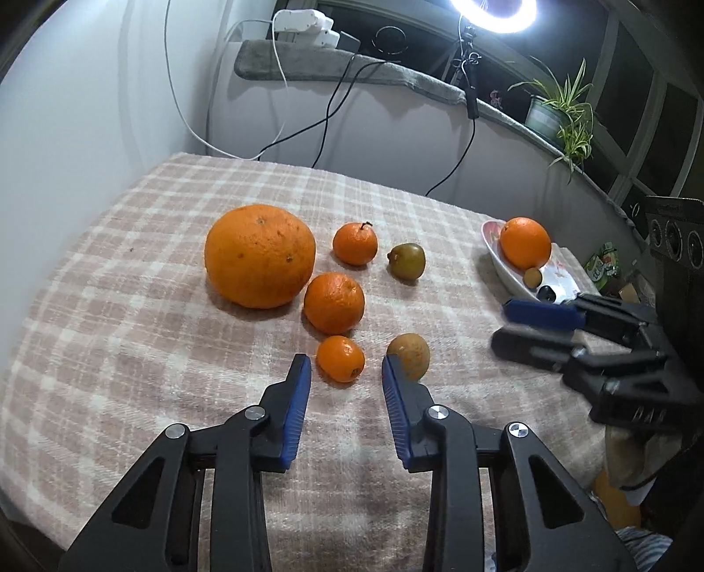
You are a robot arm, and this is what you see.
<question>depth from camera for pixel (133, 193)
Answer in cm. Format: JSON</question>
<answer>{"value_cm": 22.6}</answer>
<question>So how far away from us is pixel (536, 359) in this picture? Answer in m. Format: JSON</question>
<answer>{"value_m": 0.107}</answer>
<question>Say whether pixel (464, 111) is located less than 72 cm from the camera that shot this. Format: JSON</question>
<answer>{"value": true}</answer>
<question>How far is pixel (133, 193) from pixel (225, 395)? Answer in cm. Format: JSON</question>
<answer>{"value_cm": 26.9}</answer>
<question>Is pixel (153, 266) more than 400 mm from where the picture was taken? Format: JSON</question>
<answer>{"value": false}</answer>
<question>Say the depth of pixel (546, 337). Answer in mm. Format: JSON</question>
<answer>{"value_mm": 106}</answer>
